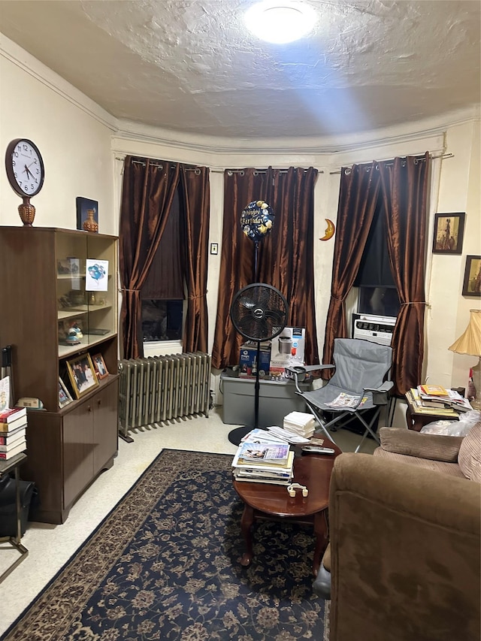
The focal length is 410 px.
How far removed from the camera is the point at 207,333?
4168 mm

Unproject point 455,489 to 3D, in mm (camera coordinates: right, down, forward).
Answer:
(528, 415, 1001)

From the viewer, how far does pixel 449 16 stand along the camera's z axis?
198cm

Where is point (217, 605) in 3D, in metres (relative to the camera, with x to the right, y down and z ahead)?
(-0.10, 1.27, 1.82)

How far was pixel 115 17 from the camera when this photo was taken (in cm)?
206

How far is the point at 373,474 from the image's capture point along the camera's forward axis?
42.7 inches

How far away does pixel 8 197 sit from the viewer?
239 centimetres

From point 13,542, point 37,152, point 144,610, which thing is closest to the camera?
point 144,610

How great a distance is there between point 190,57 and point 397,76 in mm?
1302

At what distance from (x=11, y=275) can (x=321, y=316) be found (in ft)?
9.08

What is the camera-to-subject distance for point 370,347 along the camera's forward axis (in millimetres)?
3572

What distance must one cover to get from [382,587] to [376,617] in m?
0.11

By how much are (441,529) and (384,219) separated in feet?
10.2

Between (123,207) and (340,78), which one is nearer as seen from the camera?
(340,78)

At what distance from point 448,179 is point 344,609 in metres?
3.17

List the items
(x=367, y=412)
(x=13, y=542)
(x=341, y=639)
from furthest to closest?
(x=367, y=412)
(x=13, y=542)
(x=341, y=639)

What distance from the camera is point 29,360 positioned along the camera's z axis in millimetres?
2309

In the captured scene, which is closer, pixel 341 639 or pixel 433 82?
pixel 341 639

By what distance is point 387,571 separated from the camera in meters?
1.09

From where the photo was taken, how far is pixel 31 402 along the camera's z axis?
2.32 m

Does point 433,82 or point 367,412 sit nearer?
point 433,82

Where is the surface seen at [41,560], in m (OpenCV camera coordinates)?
(-1.00, 1.21, 2.06)

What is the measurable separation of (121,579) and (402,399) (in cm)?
264
